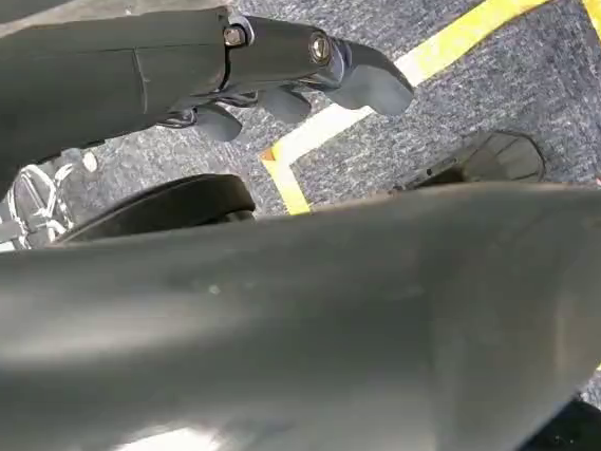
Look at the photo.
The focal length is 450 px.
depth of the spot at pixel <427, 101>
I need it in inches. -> Roughly 25.4 inches.
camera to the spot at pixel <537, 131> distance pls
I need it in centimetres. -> That's 58.0 centimetres.
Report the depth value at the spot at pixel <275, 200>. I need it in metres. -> Roughly 0.841 metres from the viewpoint.
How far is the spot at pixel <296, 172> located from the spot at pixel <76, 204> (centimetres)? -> I'd say 77.6 centimetres.
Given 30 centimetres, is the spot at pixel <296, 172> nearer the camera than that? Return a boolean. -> false
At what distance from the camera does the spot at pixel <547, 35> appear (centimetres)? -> The depth is 54.5 centimetres.
